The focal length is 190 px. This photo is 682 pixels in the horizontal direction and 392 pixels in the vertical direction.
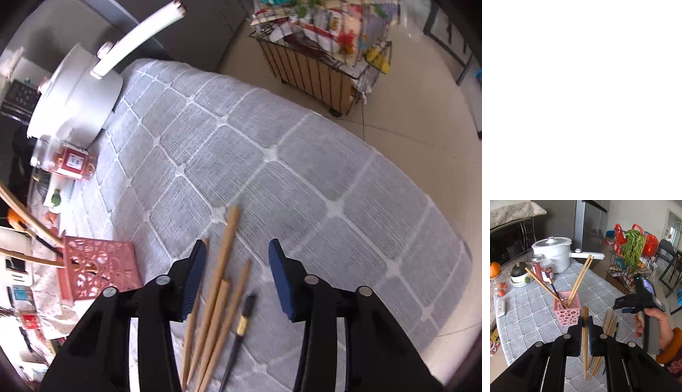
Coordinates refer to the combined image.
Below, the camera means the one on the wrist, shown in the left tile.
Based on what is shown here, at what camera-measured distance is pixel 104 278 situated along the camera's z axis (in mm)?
150

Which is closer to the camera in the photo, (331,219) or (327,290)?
(327,290)

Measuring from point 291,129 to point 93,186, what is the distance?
359 mm

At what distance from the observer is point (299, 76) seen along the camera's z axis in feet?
1.278

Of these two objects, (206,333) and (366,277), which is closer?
(366,277)

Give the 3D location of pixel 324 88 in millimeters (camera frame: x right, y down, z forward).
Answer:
(207, -265, 347)

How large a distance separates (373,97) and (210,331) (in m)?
0.688

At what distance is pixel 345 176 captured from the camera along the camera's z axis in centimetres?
12.9

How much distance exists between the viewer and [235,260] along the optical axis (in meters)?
0.155

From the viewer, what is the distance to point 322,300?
0.199ft

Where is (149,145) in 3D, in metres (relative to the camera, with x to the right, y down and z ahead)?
(-0.123, -0.075, 0.229)

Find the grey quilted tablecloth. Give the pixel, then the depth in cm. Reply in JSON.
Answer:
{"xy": [301, 168], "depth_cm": 14.4}

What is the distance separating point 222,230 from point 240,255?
2.9 cm

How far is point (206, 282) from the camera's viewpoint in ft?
0.534

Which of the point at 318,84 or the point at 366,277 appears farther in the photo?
the point at 318,84

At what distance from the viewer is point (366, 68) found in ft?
0.744

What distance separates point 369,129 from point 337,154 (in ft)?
1.406

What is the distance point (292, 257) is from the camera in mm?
136
